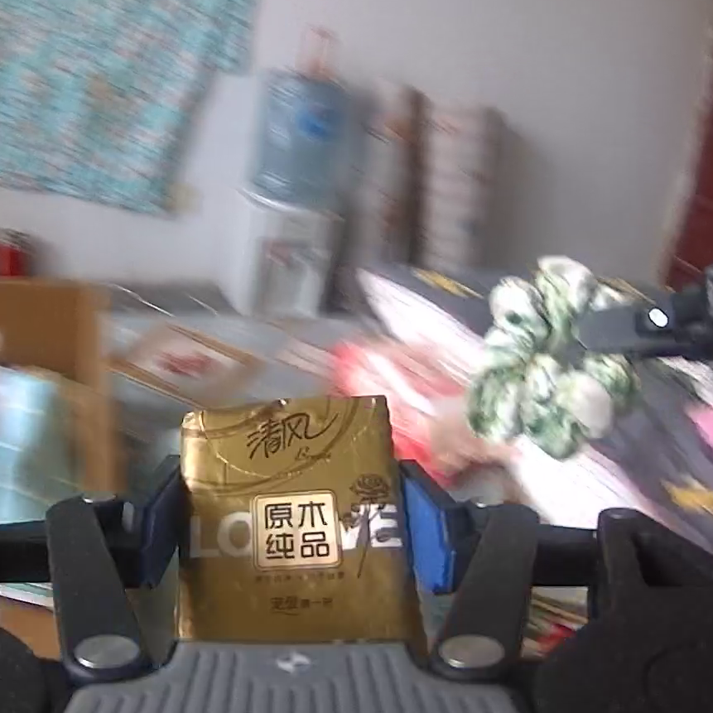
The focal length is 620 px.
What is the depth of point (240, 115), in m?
1.879
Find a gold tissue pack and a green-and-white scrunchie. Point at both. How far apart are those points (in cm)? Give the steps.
Gold tissue pack: pixel (296, 525), depth ≈ 12.0 cm
Green-and-white scrunchie: pixel (555, 380), depth ≈ 22.2 cm
Gap across the image ≈ 10.2 cm
Depth gap = 22.2 - 12.0 = 10.2 cm
Distance = √(gap across the image² + depth gap²) = √(10.2² + 10.2²) = 14.4 cm
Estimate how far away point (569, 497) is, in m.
0.482
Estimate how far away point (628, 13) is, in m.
2.041
